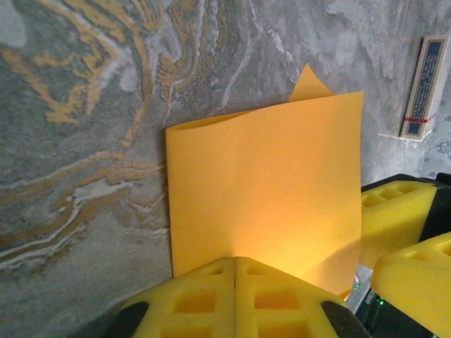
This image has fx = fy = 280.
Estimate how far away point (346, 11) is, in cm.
11.3
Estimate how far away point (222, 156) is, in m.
0.073
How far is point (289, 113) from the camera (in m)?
0.091
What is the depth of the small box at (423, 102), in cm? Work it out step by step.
True size: about 8.7 cm
Edge pixels: (414, 139), (440, 35)
Size in pixels = sqrt((440 - 414)^2 + (139 - 35)^2) = 107 px
Depth = focal length * true size / size in pixels = 280 * 8.7 / 107 = 22.8 cm
